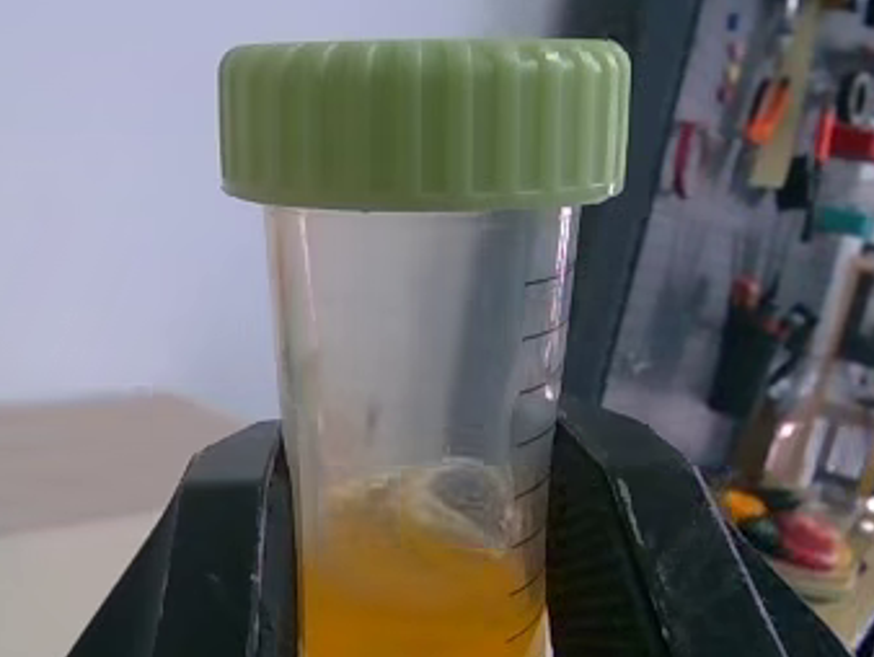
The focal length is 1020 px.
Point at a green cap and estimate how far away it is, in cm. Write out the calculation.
Pixel: (355, 122)
Endpoints: (221, 125), (627, 125)
Size in the image = 627 - 221 = 406 px
Real size ≈ 3.1 cm
Depth = focal length × real size / size in the image = 1020 × 3.1 / 406 = 7.8 cm
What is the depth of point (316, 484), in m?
0.087
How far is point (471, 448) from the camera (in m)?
0.082
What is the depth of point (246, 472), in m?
0.083
